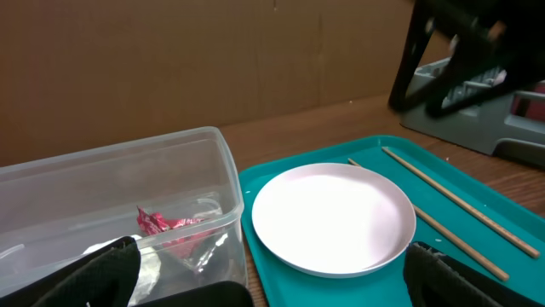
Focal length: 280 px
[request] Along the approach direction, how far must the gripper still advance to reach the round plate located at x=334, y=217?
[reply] Something like 20.0 cm.
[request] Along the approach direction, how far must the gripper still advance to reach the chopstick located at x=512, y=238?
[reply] Something like 15.0 cm.
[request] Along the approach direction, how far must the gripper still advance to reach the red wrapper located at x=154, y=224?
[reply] Something like 19.9 cm.
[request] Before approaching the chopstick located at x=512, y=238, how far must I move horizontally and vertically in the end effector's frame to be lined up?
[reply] To line the gripper up with the chopstick located at x=512, y=238 in its own frame, it should move 25.3 cm right and 13.4 cm down.
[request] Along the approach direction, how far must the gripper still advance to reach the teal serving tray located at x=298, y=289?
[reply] Something like 11.1 cm.
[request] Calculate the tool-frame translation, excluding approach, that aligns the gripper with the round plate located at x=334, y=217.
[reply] The in-plane displacement from the gripper axis to the round plate located at x=334, y=217 amounts to 7.6 cm right and 14.5 cm down.
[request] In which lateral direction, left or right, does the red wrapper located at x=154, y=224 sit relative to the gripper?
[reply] Left for the red wrapper located at x=154, y=224.
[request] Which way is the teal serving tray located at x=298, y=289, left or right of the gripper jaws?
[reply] Right, judging by the image.
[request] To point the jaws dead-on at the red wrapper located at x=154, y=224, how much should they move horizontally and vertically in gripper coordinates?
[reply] In the gripper's frame, pointing the fingers straight at the red wrapper located at x=154, y=224 calls for a shift of 14.6 cm left and 15.7 cm down.
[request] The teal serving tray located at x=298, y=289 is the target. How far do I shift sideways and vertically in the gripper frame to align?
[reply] The gripper should go 2.6 cm right and 16.1 cm down.
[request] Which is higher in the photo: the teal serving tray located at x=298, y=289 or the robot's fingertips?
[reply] In the photo, the robot's fingertips appear higher than the teal serving tray located at x=298, y=289.
